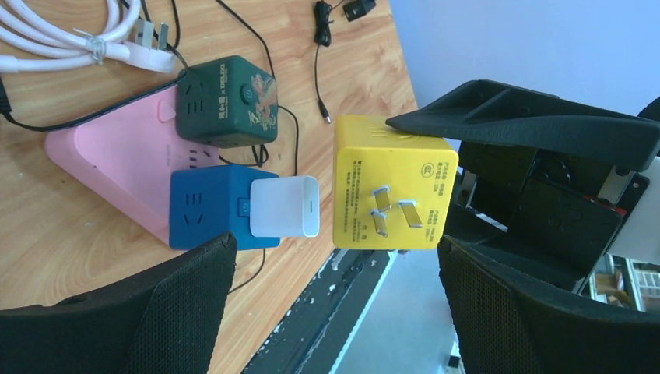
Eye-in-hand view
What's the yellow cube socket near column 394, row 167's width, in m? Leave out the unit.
0.058
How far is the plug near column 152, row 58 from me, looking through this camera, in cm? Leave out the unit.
24.8
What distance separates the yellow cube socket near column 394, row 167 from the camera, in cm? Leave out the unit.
16.0
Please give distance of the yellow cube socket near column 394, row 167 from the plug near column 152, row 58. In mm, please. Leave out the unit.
206
